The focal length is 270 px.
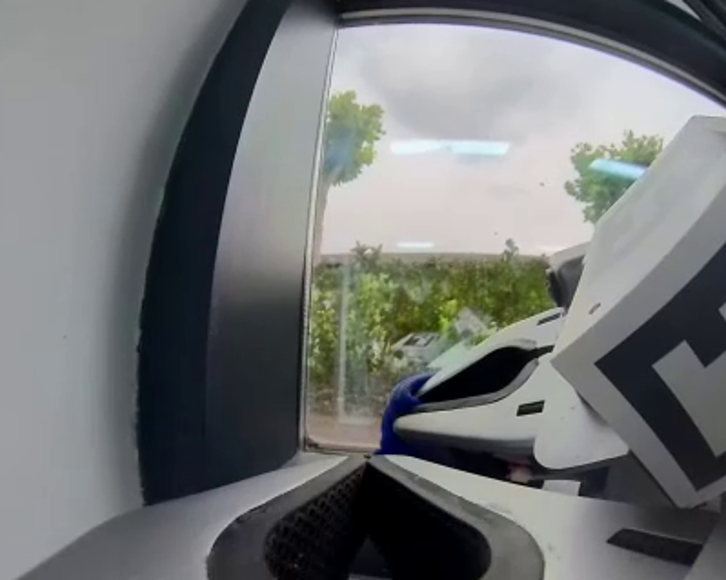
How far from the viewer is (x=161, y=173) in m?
0.129

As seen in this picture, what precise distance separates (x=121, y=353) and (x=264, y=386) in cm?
8.6

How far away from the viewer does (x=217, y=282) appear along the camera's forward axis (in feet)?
0.394

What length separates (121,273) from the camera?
10.9 cm

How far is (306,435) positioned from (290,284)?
0.449 ft

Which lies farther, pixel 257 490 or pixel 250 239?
pixel 250 239

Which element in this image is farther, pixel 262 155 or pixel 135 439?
pixel 262 155

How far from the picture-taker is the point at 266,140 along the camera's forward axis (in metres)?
0.160

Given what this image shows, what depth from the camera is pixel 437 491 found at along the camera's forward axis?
68 mm

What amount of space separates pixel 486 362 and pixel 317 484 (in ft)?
0.377

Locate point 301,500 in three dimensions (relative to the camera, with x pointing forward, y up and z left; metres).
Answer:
(0.064, -0.060, 0.018)

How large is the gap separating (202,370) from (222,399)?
0.021 metres

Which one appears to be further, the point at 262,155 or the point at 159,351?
the point at 262,155

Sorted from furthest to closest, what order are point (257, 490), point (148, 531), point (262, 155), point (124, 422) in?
point (262, 155), point (124, 422), point (257, 490), point (148, 531)

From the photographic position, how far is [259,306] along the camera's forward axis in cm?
16.0

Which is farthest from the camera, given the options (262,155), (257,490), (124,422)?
(262,155)

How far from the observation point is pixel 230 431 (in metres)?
0.123

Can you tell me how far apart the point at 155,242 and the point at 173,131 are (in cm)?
6.9

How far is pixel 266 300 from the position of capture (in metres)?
0.168

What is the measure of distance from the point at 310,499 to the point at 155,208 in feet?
0.515

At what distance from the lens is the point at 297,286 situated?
217mm

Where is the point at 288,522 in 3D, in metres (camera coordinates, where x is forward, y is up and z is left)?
(0.056, -0.061, 0.020)

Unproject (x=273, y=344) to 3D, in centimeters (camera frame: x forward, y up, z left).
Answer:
(17.7, -3.6, 6.0)
